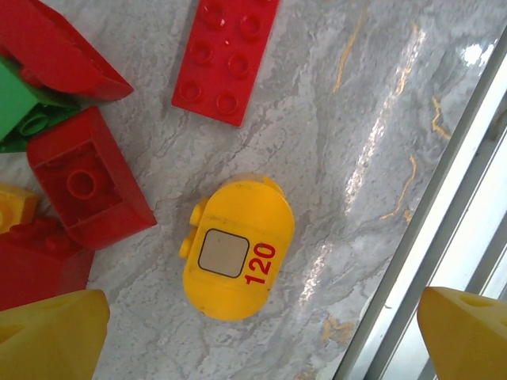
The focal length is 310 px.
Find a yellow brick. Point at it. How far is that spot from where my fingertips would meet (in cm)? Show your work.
Where the fingertips would meet: pixel (261, 307), depth ≈ 9.3 cm
Yellow brick: pixel (238, 257), depth ≈ 13.0 cm
Ahead = object depth - fingertip depth = 13.0 - 9.3 = 3.7 cm
Right of the fingertips ≈ -0.9 cm
Down from the fingertips ≈ -0.7 cm
Distance = √(ahead² + right² + down²) = √(3.7² + (-0.9)² + (-0.7)²) = 3.9 cm
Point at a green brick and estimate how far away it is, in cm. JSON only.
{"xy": [20, 111], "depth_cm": 12.1}
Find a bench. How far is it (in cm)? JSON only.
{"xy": [356, 119], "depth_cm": 15.2}
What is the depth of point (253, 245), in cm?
12.9
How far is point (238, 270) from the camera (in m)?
0.131
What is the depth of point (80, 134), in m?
0.132
